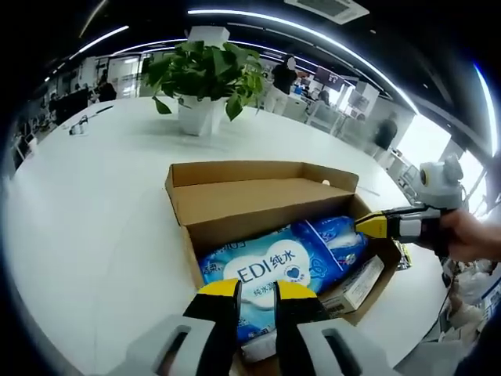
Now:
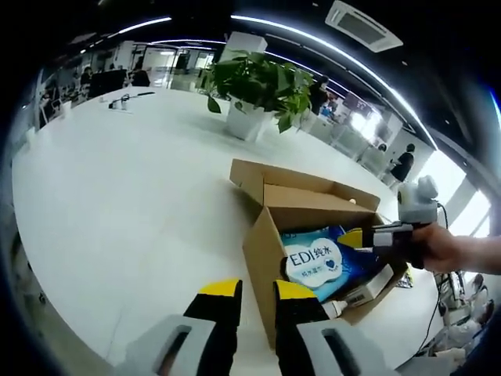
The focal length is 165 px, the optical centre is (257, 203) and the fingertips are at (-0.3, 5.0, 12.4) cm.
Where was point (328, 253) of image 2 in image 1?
[291, 259]
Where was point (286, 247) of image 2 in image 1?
[231, 262]
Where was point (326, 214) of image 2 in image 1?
[284, 210]
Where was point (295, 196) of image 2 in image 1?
[243, 194]
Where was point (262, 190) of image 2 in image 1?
[176, 205]
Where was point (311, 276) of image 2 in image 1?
[267, 294]
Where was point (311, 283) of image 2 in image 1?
[265, 303]
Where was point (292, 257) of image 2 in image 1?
[240, 272]
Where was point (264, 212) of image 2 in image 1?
[183, 232]
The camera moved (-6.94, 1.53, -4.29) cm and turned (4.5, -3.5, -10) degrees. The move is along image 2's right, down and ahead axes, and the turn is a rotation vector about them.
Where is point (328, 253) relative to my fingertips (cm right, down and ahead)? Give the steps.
Match in image 1: (291, 259)
Lens distortion: too large to triangulate
Depth ≈ 22.9 cm
Right of the camera ≈ 10.9 cm
Down from the camera ≈ 7.6 cm
From the fingertips = (right, down, depth) − fingertips = (10.9, 7.6, 22.9) − (-0.3, 5.0, 12.4) = (11.2, 2.6, 10.5) cm
Between the fingers? no
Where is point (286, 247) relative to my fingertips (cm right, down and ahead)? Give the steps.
Match in image 1: (231, 262)
Lens distortion: small
Without the rotation = (231, 262) rotated by (-4.5, 3.5, 10) degrees = (229, 272)
Parallax in x = 229 − 286 = -57 px
Pixels from centre = 229 − 257 = -28 px
Depth = (focal length × move right − pixels from centre × move ahead) ÷ parallax = (165 × (-6.94) − (-28) × (-4.29)) ÷ (-57) = (-1145.1 − 120.12) ÷ (-57) = -1265.22 ÷ (-57) = 22.2 cm
Right of the camera ≈ 3.9 cm
Down from the camera ≈ 6.2 cm
From the fingertips = (right, down, depth) − fingertips = (3.9, 6.2, 22.2) − (-0.3, 5.0, 12.4) = (4.2, 1.2, 9.8) cm
Between the fingers? no
